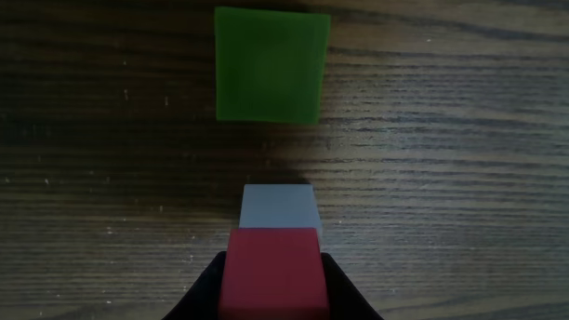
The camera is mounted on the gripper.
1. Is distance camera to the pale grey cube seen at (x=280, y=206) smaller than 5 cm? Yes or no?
no
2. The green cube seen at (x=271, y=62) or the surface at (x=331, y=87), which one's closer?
the green cube seen at (x=271, y=62)
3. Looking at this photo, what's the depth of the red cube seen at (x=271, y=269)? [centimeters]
7.7 cm
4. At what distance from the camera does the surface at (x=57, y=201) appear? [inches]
4.4 in
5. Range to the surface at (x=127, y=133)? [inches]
4.0 in
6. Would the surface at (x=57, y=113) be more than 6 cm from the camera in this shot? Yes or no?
yes
